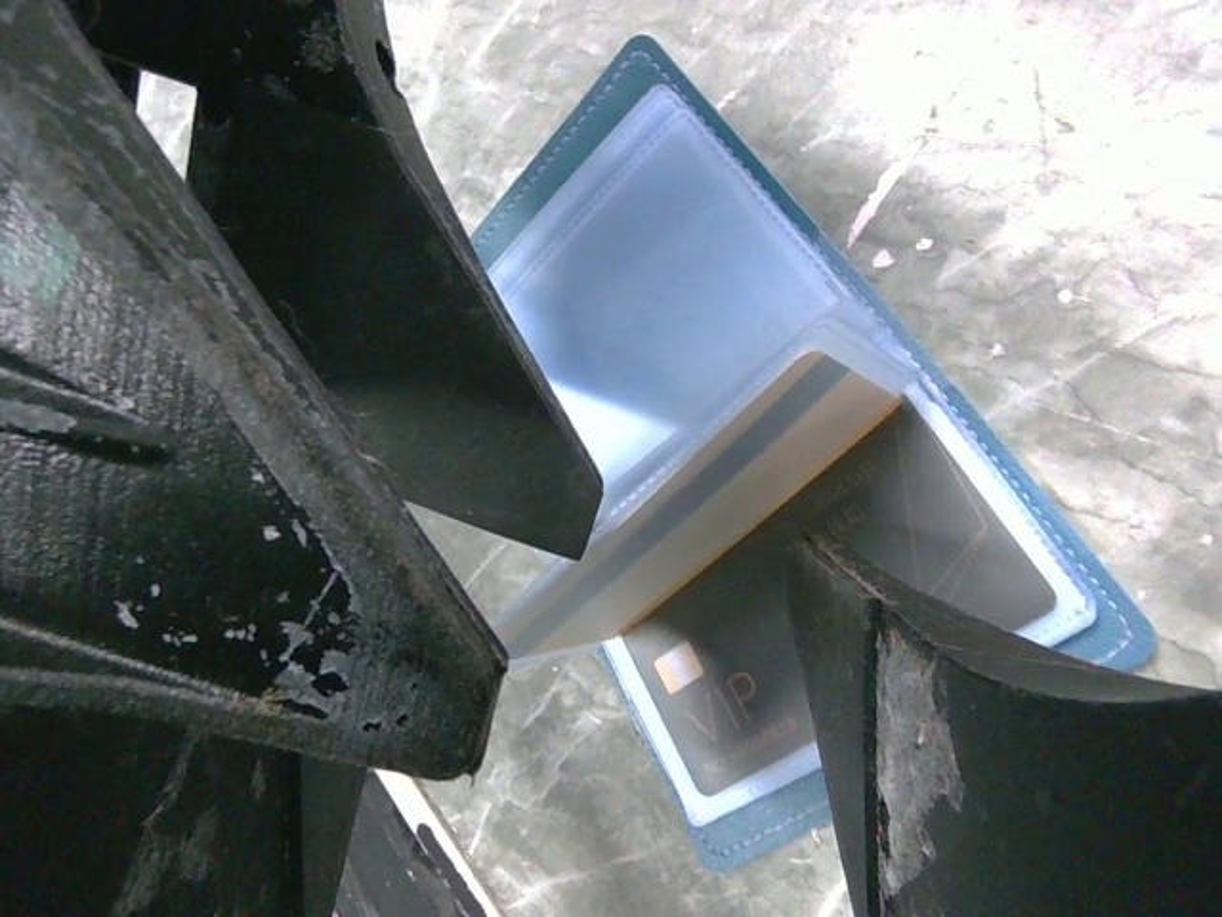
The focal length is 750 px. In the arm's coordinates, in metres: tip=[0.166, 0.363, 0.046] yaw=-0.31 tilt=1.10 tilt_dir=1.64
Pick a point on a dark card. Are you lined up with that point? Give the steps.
Dark card: pixel (715, 658)
Going straight down, the gripper lands at: (609, 537)
Error right in the image ≈ 0.005 m
Error up in the image ≈ -0.027 m
Image right, in the arm's axes = (cos(yaw), sin(yaw)) = (cos(-0.31), sin(-0.31)) = (0.952, -0.305)
Image up, in the arm's axes = (-sin(yaw), cos(yaw)) = (0.305, 0.952)
Move = error right × image right + error up × image up = 0.005 × (0.952, -0.305) + (-0.027) × (0.305, 0.952) = (-0.003, -0.027) m
New position = tip + move = (0.166, 0.363) + (-0.003, -0.027) = (0.163, 0.336) m
Distance to move = √((-0.003)² + (-0.027)²) = 0.027 m
Lined up (within 0.02 m)? 0.027 ≥ 0.02, so no
